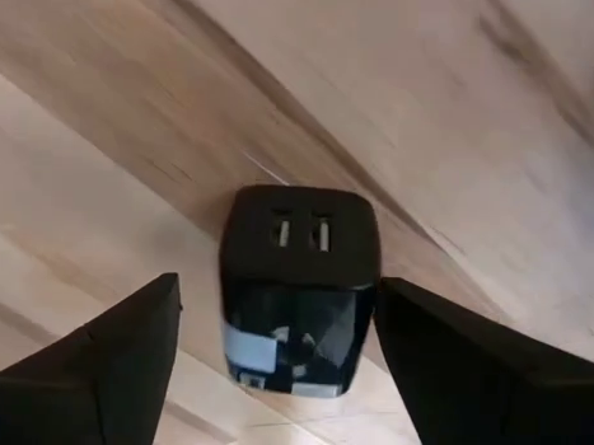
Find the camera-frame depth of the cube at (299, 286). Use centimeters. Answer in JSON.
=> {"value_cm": 8.5}
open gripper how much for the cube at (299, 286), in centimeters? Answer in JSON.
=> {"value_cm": 3.2}
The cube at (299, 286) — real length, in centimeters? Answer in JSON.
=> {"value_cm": 4.9}
